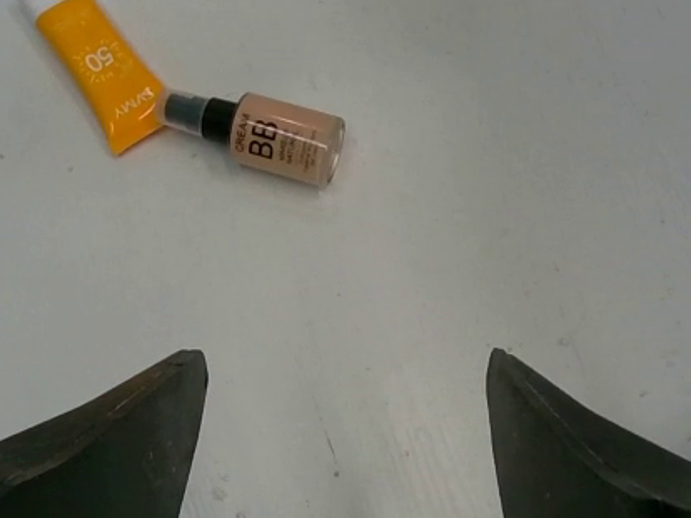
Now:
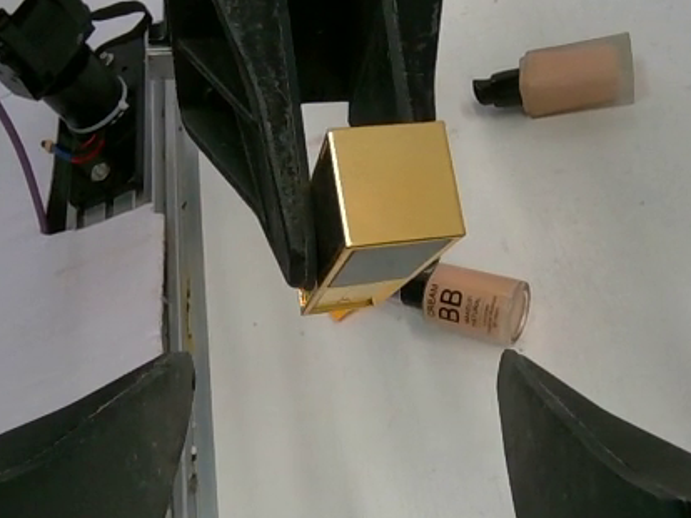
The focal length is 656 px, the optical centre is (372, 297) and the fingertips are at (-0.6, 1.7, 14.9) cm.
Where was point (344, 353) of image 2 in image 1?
[128, 190]
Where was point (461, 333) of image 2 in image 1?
[273, 171]
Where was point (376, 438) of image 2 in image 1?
[174, 286]
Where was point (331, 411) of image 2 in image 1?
[115, 258]
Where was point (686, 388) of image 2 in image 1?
[491, 230]
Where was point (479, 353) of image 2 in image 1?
[293, 194]
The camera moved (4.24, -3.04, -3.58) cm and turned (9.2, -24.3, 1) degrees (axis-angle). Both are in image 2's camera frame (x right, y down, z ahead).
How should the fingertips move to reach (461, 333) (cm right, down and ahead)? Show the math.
In image 1: (273, 171)
Lens distortion: small
Without the rotation = (273, 171) rotated by (-9.2, 24.3, -1) degrees = (555, 277)
Parallax in x = 555 - 461 = 94 px
Pixels from centre = 555 - 372 = 183 px
Depth = (focal length × move right - pixels from centre × move ahead) / parallax = (656 × 4.24 - 183 × (-3.58)) / 94 = (2781.44 - (-655.14)) / 94 = 3436.58 / 94 = 36.6 cm
Right of the camera = (x - centre x) × depth / focal length = (461 - 372) × 36.6 / 656 = 5.0 cm
Down from the camera = (y - centre y) × depth / focal length = (333 - 297) × 36.6 / 656 = 2.0 cm
From the fingertips = (right, down, depth) - fingertips = (5.0, 2.0, 36.6) - (-0.6, 1.7, 14.9) = (5.6, 0.3, 21.7) cm
Would closing now pinch that exact spot? no
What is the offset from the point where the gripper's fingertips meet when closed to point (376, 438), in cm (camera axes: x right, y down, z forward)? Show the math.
In image 1: (174, 286)
Lens distortion: small
Without the rotation = (174, 286) rotated by (-9.2, 24.3, -1) degrees = (459, 393)
Parallax in x = 459 - 376 = 83 px
Pixels from centre = 459 - 372 = 87 px
Depth = (focal length × move right - pixels from centre × move ahead) / parallax = (656 × 4.24 - 87 × (-3.58)) / 83 = (2781.44 - (-311.46)) / 83 = 3092.9 / 83 = 37.3 cm
Right of the camera = (x - centre x) × depth / focal length = (376 - 372) × 37.3 / 656 = 0.2 cm
Down from the camera = (y - centre y) × depth / focal length = (438 - 297) × 37.3 / 656 = 8.0 cm
From the fingertips = (right, down, depth) - fingertips = (0.2, 8.0, 37.3) - (-0.6, 1.7, 14.9) = (0.8, 6.3, 22.4) cm
Would closing now pinch that exact spot? no
